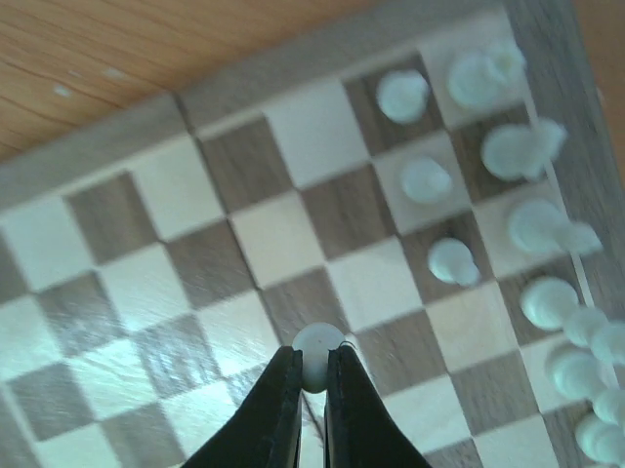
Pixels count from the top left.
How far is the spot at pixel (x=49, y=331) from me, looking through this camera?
157 mm
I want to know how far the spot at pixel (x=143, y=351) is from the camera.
157 mm
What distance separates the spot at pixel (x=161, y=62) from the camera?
164 mm
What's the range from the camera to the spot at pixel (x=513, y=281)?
149 mm
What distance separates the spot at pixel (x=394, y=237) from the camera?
147 mm
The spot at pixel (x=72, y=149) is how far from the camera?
145 mm
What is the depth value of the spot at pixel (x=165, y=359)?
157 mm
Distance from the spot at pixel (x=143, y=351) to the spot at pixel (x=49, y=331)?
40 mm
